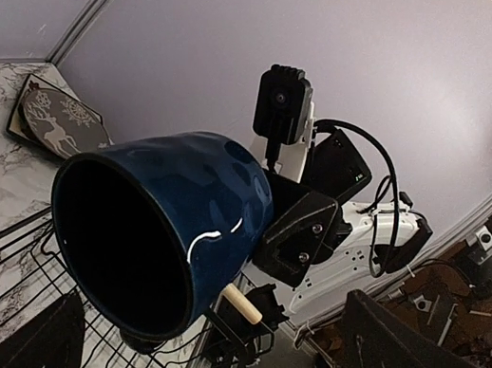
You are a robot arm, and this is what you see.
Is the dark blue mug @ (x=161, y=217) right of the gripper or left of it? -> left
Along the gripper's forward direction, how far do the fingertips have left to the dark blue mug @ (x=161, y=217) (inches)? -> ~0.8in
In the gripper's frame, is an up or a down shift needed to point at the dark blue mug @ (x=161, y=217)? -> up
